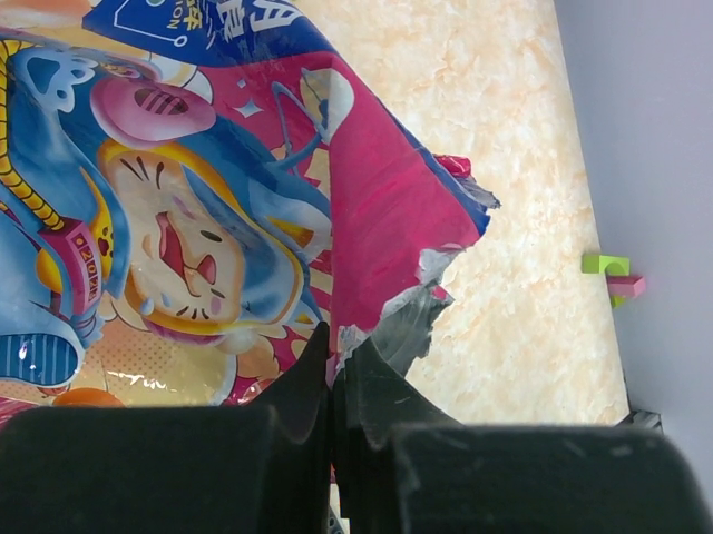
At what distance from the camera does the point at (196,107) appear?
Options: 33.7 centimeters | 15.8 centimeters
15.8 centimeters
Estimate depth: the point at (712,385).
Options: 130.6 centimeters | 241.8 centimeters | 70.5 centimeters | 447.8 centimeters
70.5 centimeters
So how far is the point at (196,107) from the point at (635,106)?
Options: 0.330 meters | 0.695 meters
0.695 meters
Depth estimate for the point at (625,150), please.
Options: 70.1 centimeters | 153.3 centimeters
70.1 centimeters
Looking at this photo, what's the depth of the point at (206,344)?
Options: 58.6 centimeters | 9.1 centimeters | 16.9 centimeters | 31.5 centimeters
16.9 centimeters
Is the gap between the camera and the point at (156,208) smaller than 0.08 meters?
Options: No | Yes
No
